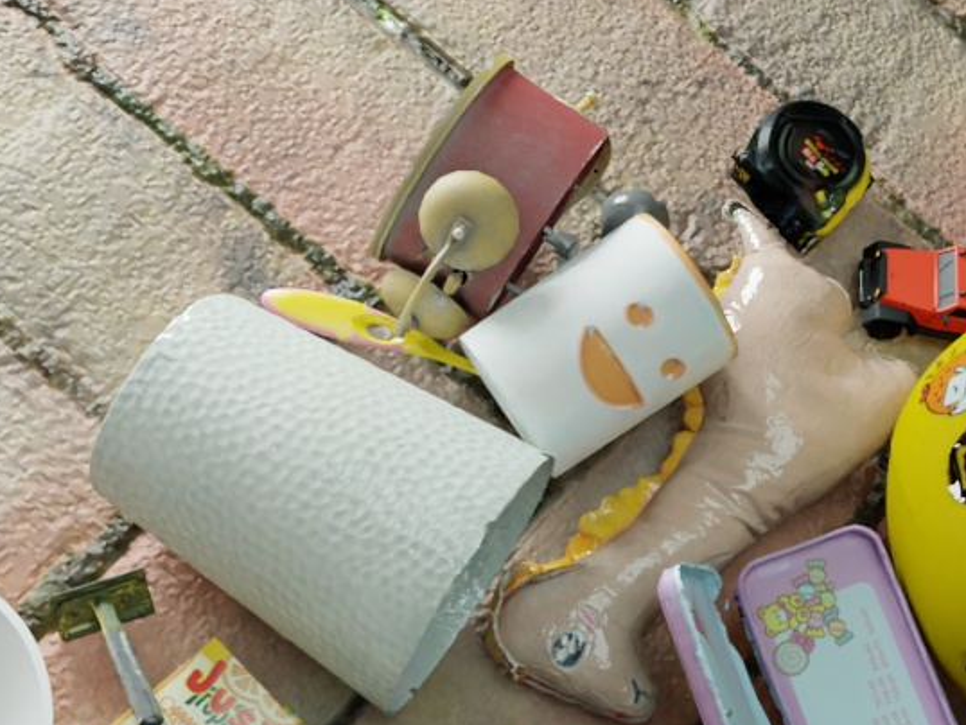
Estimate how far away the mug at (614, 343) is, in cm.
77.1
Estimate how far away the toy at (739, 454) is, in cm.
81.4
